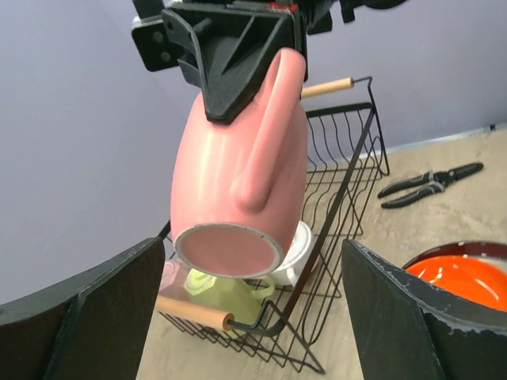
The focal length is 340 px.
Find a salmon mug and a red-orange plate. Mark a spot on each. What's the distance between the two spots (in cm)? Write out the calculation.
Salmon mug: at (239, 174), depth ≈ 16.9 cm
Red-orange plate: at (472, 279), depth ≈ 39.6 cm
Offset in the image plane ≈ 27.6 cm
Depth offset = 39.6 - 16.9 = 22.7 cm
Straight-line distance = sqrt(offset in the image plane^2 + depth offset^2) = sqrt(27.6^2 + 22.7^2) = 35.7 cm
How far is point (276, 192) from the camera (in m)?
0.175
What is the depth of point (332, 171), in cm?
75.0
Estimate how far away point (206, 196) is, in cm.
16.9
